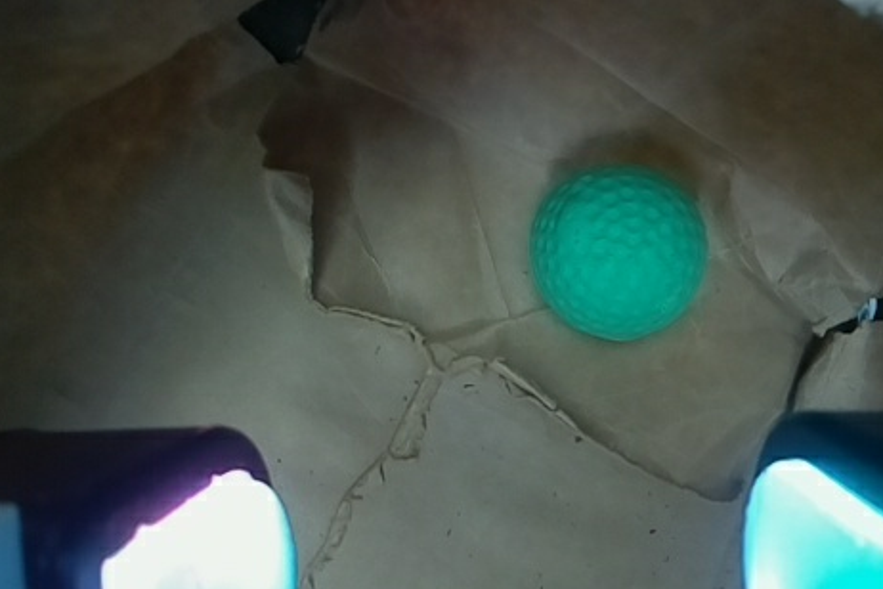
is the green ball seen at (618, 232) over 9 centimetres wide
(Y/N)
N.

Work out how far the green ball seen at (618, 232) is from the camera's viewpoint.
13.0 centimetres.

